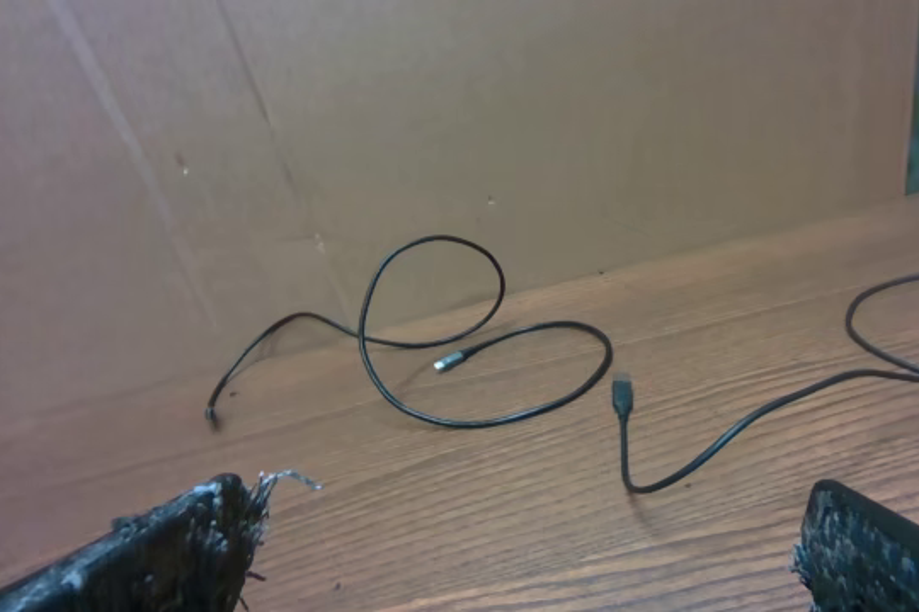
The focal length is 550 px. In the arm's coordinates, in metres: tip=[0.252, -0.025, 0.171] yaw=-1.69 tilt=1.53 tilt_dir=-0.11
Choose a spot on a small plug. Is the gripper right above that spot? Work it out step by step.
Small plug: pixel (620, 383)
Where the gripper would land: below the picture
Gap right in the picture ≈ 0.022 m
Gap up in the picture ≈ 0.287 m
Picture right, in the arm's axes = (cos(yaw), sin(yaw)) = (cos(-1.69), sin(-1.69)) = (-0.119, -0.993)
Picture up, in the arm's axes = (-sin(yaw), cos(yaw)) = (0.993, -0.119)
Move = gap right × picture right + gap up × picture up = 0.022 × (-0.119, -0.993) + 0.287 × (0.993, -0.119) = (0.282, -0.056) m
New position = tip + move = (0.252, -0.025) + (0.282, -0.056) = (0.534, -0.081) m
Distance to move = √(0.282² + (-0.056)²) = 0.288 m
Lined up (within 0.02 m)? 0.288 ≥ 0.02, so no
